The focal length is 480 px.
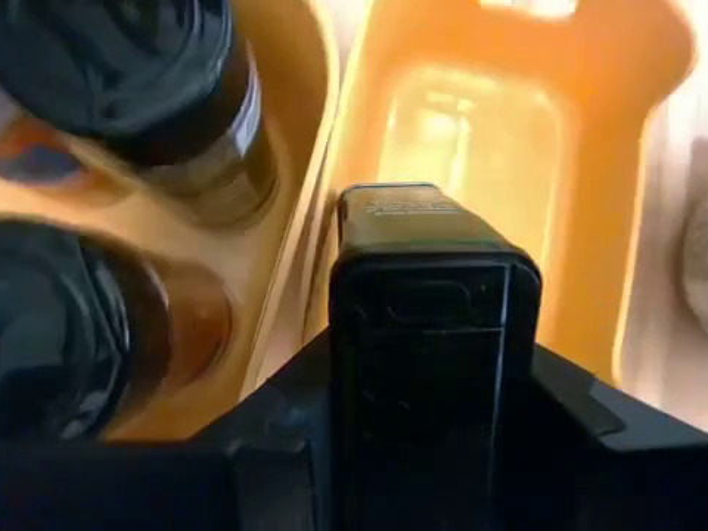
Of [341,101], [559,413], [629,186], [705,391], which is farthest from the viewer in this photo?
[705,391]

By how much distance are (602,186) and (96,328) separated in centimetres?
17.5

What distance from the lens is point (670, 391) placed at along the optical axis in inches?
7.72

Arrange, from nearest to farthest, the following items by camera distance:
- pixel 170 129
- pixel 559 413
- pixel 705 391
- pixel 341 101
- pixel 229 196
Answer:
pixel 559 413, pixel 170 129, pixel 341 101, pixel 229 196, pixel 705 391

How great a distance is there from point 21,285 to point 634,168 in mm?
182

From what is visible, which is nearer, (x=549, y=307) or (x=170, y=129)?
(x=170, y=129)

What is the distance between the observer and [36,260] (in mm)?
82

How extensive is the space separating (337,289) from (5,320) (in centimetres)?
5.6

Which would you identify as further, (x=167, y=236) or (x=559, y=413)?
(x=167, y=236)

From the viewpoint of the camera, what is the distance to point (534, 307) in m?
0.075

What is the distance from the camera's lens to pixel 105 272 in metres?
0.082

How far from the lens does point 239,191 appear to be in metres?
0.139

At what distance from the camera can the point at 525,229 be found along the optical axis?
0.197 m

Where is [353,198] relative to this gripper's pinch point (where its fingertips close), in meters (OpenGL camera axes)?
(-0.012, 0.035, -0.007)

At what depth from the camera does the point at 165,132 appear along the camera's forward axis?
89 millimetres

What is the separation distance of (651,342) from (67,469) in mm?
219

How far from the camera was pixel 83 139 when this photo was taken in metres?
0.087

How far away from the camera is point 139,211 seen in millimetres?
182

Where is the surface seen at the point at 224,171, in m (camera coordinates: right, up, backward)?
(-0.032, 0.023, -0.119)

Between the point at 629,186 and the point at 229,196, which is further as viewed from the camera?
the point at 629,186

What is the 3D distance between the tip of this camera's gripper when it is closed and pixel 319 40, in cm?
7.8

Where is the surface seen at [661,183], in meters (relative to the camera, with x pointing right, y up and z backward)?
(0.134, 0.036, -0.206)

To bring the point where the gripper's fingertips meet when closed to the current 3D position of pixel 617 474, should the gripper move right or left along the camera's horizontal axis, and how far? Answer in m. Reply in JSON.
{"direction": "right", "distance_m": 0.019}

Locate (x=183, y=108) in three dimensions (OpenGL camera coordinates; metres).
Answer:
(-0.031, 0.028, -0.087)

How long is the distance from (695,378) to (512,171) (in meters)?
0.115

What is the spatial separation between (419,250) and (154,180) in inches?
2.72

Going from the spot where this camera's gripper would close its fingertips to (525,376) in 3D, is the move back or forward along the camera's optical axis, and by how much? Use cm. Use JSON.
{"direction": "back", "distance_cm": 3.1}
